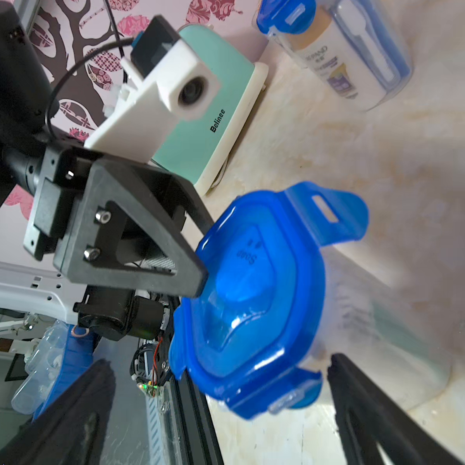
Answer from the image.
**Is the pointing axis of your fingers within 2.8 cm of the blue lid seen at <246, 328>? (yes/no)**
yes

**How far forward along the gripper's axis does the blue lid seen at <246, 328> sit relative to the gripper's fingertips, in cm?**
1.4

